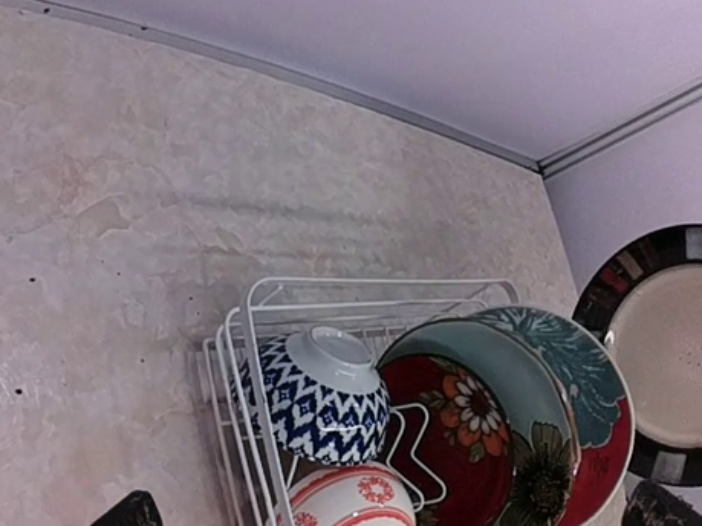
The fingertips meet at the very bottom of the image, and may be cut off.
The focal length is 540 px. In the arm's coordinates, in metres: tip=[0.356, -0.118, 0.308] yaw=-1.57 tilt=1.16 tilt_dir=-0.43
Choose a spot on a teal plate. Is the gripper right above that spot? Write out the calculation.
Teal plate: pixel (522, 383)
Spot straight below the gripper: (74, 509)
Error right in the image ≈ 0.243 m
Error up in the image ≈ 0.101 m
Image right, in the arm's axes = (cos(yaw), sin(yaw)) = (cos(-1.57), sin(-1.57)) = (0.001, -1.000)
Image up, in the arm's axes = (-sin(yaw), cos(yaw)) = (1.000, 0.001)
Move = error right · image right + error up · image up = 0.243 · (0.001, -1.000) + 0.101 · (1.000, 0.001) = (0.101, -0.243) m
New position = tip + move = (0.356, -0.118) + (0.101, -0.243) = (0.457, -0.361) m
Length of the move = √(0.101² + (-0.243)²) = 0.263 m
Lined up (within 0.02 m)? 0.263 ≥ 0.02, so no
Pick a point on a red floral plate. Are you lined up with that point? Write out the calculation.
Red floral plate: pixel (464, 445)
Spot straight below the gripper: (74, 509)
Error right in the image ≈ 0.249 m
Error up in the image ≈ 0.067 m
Image right, in the arm's axes = (cos(yaw), sin(yaw)) = (cos(-1.57), sin(-1.57)) = (0.001, -1.000)
Image up, in the arm's axes = (-sin(yaw), cos(yaw)) = (1.000, 0.001)
Move = error right · image right + error up · image up = 0.249 · (0.001, -1.000) + 0.067 · (1.000, 0.001) = (0.067, -0.249) m
New position = tip + move = (0.356, -0.118) + (0.067, -0.249) = (0.423, -0.367) m
Length of the move = √(0.067² + (-0.249)²) = 0.258 m
Lined up (within 0.02 m)? 0.258 ≥ 0.02, so no
